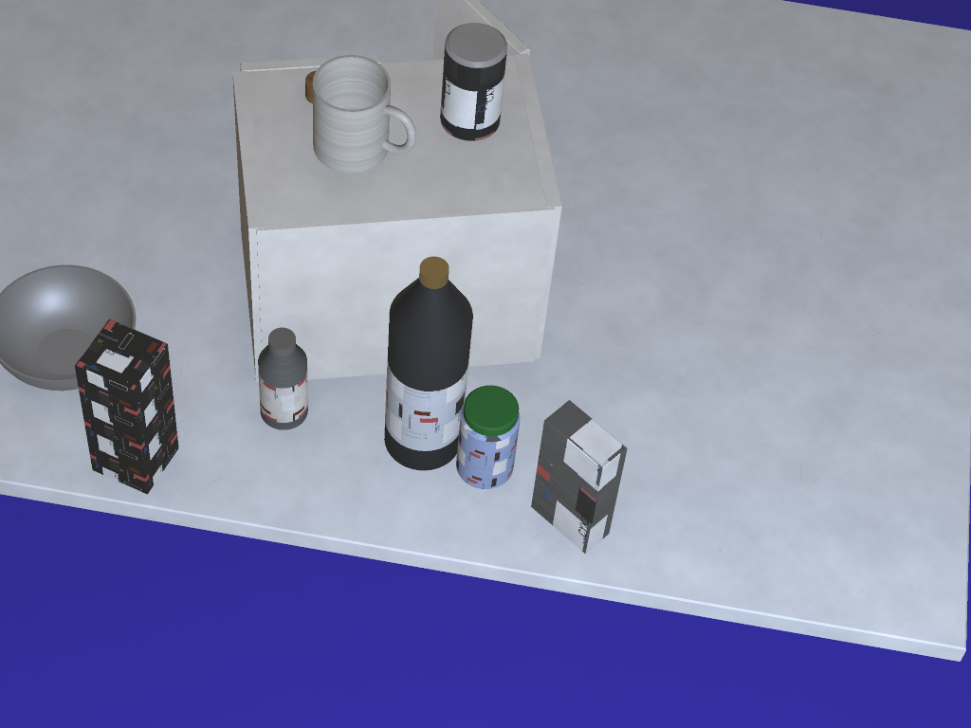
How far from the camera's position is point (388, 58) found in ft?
8.740

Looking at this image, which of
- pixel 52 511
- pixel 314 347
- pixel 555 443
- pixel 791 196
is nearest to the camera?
pixel 555 443

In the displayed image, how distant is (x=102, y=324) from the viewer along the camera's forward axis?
2366mm

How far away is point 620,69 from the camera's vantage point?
2678 millimetres

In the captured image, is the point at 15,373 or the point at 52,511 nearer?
the point at 15,373

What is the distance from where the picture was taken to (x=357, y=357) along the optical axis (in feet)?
7.645

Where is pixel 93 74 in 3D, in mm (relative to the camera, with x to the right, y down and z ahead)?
(-505, -373, 2614)

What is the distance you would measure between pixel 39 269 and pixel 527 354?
1.886 ft

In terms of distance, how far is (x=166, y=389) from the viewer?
7.129 feet

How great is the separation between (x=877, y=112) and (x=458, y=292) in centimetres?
81.7

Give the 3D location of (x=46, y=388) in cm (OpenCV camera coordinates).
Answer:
(-49.1, 2.7, 227.1)

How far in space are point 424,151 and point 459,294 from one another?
0.189 meters

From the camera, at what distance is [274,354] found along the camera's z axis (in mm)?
2219

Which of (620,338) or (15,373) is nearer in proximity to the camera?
(15,373)

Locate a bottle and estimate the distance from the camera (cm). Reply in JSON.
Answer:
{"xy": [283, 381], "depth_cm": 223.2}

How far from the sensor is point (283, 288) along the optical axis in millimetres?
2207

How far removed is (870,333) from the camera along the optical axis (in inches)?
96.25

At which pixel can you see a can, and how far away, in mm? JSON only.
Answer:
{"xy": [473, 81], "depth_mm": 2135}

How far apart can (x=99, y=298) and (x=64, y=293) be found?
0.041 metres
